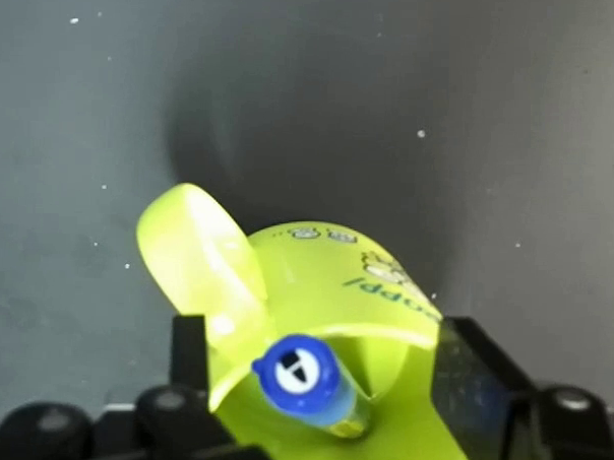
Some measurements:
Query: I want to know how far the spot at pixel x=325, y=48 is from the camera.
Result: The spot at pixel x=325, y=48 sits about 250 millimeters away.
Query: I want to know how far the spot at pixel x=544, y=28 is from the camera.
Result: The spot at pixel x=544, y=28 sits about 259 millimeters away.
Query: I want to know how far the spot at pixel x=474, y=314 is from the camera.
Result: The spot at pixel x=474, y=314 sits about 288 millimeters away.
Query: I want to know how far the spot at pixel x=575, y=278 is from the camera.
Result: The spot at pixel x=575, y=278 sits about 289 millimeters away.
